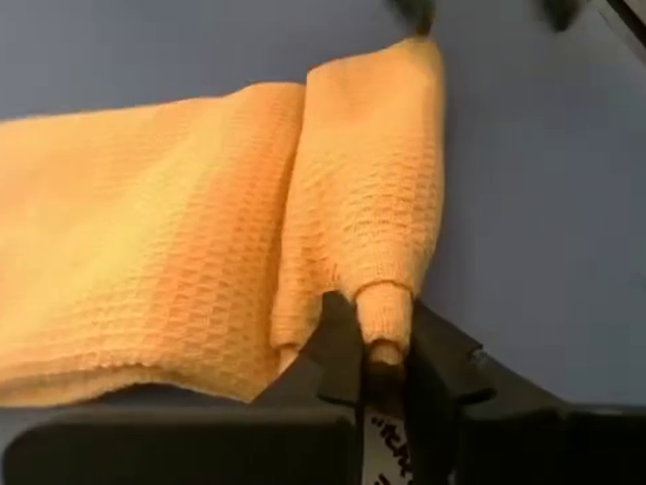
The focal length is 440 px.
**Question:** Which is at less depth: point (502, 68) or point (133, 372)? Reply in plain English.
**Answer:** Pretty sure it's point (133, 372).

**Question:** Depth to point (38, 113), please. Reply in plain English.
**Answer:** About 8.8 inches from the camera.

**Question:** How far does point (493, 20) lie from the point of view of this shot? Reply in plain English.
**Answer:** About 7.5 inches from the camera.

